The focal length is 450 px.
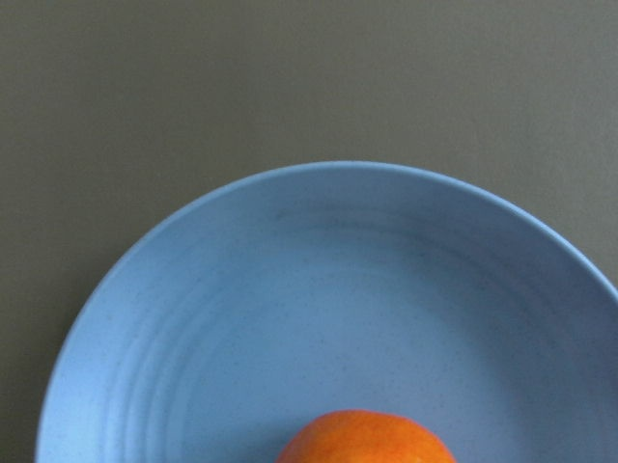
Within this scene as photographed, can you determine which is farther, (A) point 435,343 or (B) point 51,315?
(B) point 51,315

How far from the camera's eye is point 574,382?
0.163m

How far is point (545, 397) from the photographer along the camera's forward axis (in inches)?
6.59

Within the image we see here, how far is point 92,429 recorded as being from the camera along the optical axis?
0.170 m

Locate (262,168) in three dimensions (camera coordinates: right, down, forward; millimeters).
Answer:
(-21, -27, 193)

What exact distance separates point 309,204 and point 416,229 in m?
0.043

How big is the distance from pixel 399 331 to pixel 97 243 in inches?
5.40

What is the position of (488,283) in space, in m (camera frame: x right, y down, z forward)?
(0.069, 0.021, 0.173)

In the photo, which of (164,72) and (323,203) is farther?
(164,72)

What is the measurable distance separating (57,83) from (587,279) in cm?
23.7

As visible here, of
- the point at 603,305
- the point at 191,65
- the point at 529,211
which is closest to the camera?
the point at 603,305

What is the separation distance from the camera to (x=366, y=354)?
0.587 feet

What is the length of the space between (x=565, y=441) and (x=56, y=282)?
21.8 centimetres

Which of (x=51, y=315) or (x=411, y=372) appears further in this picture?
(x=51, y=315)

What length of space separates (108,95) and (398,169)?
0.136 m

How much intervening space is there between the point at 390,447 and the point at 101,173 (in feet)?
0.538

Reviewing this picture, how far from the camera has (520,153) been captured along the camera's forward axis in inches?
7.10

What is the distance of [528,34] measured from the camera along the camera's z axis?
18.4cm

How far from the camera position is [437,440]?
0.167 meters

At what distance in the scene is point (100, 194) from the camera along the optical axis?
20.1 centimetres

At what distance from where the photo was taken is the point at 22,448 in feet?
0.652

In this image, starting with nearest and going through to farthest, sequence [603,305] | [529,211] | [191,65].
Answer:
1. [603,305]
2. [529,211]
3. [191,65]

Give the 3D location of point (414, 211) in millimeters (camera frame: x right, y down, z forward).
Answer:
(40, -7, 170)
